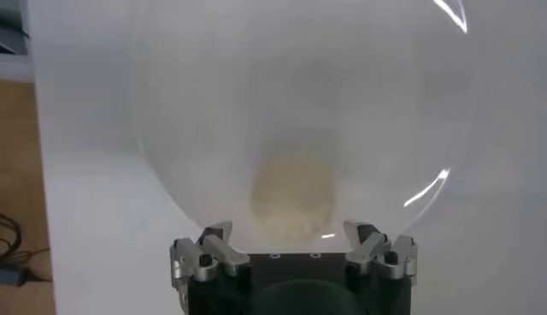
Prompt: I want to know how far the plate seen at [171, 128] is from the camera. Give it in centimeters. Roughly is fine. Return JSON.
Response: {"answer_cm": 25}

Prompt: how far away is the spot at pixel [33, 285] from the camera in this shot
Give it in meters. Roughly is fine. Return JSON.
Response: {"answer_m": 0.98}

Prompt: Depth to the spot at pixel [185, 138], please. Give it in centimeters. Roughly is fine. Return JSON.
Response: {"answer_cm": 25}

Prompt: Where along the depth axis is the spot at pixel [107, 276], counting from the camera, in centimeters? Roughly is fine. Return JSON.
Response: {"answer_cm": 27}

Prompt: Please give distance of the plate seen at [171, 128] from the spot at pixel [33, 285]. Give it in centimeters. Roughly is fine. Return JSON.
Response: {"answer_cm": 115}

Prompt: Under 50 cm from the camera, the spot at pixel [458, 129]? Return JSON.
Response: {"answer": true}

